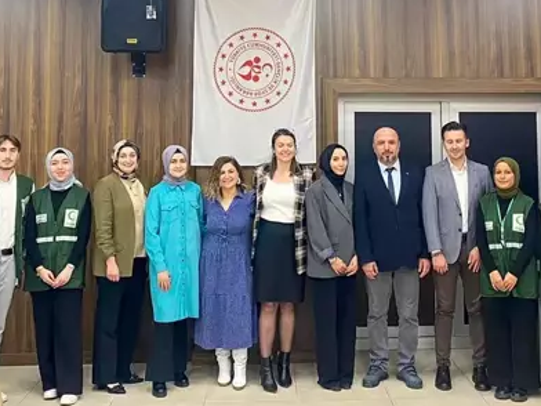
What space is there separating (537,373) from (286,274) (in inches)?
65.4

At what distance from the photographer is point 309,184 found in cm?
429

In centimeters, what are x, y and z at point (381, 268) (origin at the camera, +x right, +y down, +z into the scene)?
(72, 42, 416)

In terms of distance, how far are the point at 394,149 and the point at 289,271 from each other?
1049 millimetres

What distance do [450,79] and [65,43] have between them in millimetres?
2984

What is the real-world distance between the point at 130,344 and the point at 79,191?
110 centimetres

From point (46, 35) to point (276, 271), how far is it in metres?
2.61

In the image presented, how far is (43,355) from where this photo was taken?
4.21 m

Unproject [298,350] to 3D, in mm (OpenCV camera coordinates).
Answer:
(218, 1098, 4899)

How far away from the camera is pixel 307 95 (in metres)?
4.88

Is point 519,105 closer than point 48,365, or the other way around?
point 48,365

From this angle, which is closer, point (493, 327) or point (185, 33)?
point (493, 327)

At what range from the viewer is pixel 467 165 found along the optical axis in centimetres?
421

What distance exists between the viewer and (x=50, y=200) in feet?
13.6

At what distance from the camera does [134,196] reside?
4375mm

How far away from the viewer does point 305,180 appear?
429cm

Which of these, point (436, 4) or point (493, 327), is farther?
point (436, 4)

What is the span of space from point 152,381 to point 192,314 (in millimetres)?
506

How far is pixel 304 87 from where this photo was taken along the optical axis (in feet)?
16.0

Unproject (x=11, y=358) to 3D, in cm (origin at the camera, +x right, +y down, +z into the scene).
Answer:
(-189, 114, 504)

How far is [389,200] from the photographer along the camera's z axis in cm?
415
